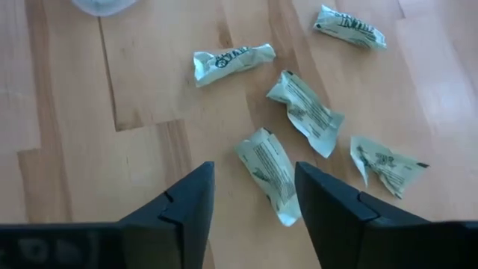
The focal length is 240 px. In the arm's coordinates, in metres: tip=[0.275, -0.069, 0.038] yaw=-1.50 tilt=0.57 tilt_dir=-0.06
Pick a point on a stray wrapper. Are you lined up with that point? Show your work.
Stray wrapper: pixel (316, 120)
Spot straight below the gripper: (247, 177)
Gap right in the picture ≈ 0.047 m
Gap up in the picture ≈ 0.038 m
Picture right, in the arm's axes = (cos(yaw), sin(yaw)) = (cos(-1.50), sin(-1.50)) = (0.071, -0.997)
Picture up, in the arm's axes = (-sin(yaw), cos(yaw)) = (0.997, 0.071)
Move = gap right × picture right + gap up × picture up = 0.047 × (0.071, -0.997) + 0.038 × (0.997, 0.071) = (0.041, -0.044) m
New position = tip + move = (0.275, -0.069) + (0.041, -0.044) = (0.316, -0.113) m
Length of the move = √(0.041² + (-0.044)²) = 0.060 m
Lined up (within 0.02 m)? 0.060 ≥ 0.02, so no
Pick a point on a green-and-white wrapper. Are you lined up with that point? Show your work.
Green-and-white wrapper: pixel (336, 23)
Spot straight below the gripper: (247, 177)
Gap right in the picture ≈ 0.065 m
Gap up in the picture ≈ 0.110 m
Picture right, in the arm's axes = (cos(yaw), sin(yaw)) = (cos(-1.50), sin(-1.50)) = (0.071, -0.997)
Picture up, in the arm's axes = (-sin(yaw), cos(yaw)) = (0.997, 0.071)
Move = gap right × picture right + gap up × picture up = 0.065 × (0.071, -0.997) + 0.110 × (0.997, 0.071) = (0.114, -0.057) m
New position = tip + move = (0.275, -0.069) + (0.114, -0.057) = (0.389, -0.126) m
Length of the move = √(0.114² + (-0.057)²) = 0.127 m
Lined up (within 0.02 m)? 0.127 ≥ 0.02, so no
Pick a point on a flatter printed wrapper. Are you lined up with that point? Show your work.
Flatter printed wrapper: pixel (397, 169)
Spot straight below the gripper: (247, 177)
Gap right in the picture ≈ 0.101 m
Gap up in the picture ≈ 0.005 m
Picture right, in the arm's axes = (cos(yaw), sin(yaw)) = (cos(-1.50), sin(-1.50)) = (0.071, -0.997)
Picture up, in the arm's axes = (-sin(yaw), cos(yaw)) = (0.997, 0.071)
Move = gap right × picture right + gap up × picture up = 0.101 × (0.071, -0.997) + 0.005 × (0.997, 0.071) = (0.012, -0.100) m
New position = tip + move = (0.275, -0.069) + (0.012, -0.100) = (0.287, -0.169) m
Length of the move = √(0.012² + (-0.100)²) = 0.101 m
Lined up (within 0.02 m)? 0.101 ≥ 0.02, so no
